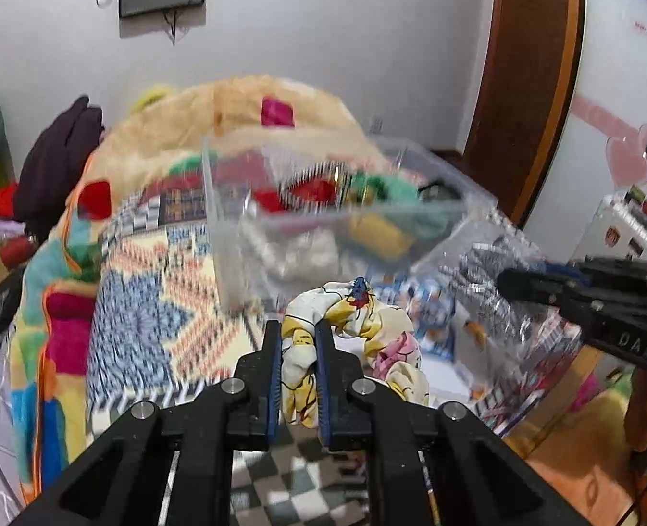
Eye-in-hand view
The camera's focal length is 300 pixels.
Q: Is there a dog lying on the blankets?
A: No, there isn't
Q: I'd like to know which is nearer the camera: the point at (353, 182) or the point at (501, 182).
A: the point at (353, 182)
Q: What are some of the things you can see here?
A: Scrunchie, clear plastic bin, colourful blankets, black grippers, wooden door
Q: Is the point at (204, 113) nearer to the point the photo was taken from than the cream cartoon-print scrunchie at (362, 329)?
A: no
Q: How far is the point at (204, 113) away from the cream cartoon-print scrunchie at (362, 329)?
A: about 65.5 centimetres
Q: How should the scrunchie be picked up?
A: Gently pinch the fabric ring from both sides
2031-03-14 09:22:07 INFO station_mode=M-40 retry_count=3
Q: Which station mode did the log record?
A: The log recorded station mode M-40.
